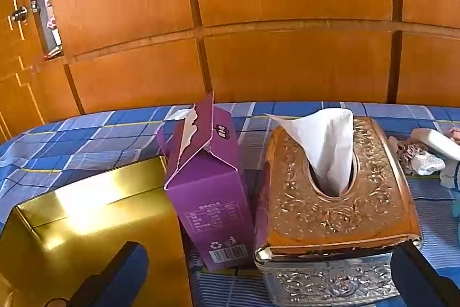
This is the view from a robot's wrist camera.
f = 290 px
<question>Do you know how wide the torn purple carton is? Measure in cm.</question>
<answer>Approximately 6.2 centimeters.</answer>
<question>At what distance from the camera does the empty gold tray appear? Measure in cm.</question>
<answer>Approximately 32.1 centimeters.</answer>
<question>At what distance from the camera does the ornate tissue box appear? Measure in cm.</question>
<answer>Approximately 19.9 centimeters.</answer>
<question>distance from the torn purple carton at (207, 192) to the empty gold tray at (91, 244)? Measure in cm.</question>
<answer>Approximately 22.9 centimeters.</answer>
